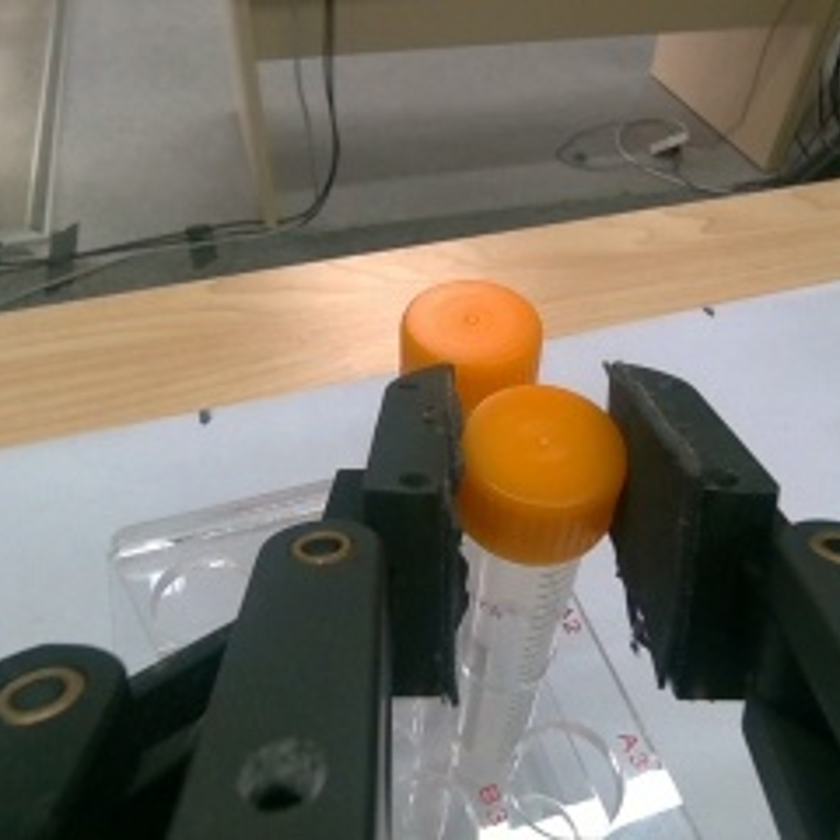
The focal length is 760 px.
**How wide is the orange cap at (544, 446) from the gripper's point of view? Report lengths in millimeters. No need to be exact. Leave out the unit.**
17

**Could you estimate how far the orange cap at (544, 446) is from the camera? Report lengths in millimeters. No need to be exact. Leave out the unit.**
82

